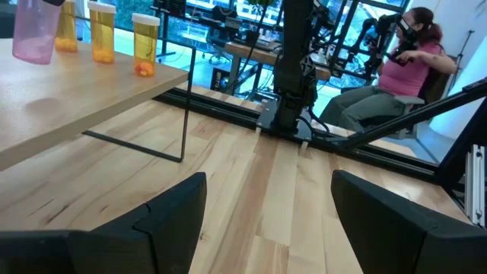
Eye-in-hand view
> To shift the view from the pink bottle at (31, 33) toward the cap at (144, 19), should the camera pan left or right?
Right.
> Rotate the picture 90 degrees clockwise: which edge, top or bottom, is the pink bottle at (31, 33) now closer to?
Top.
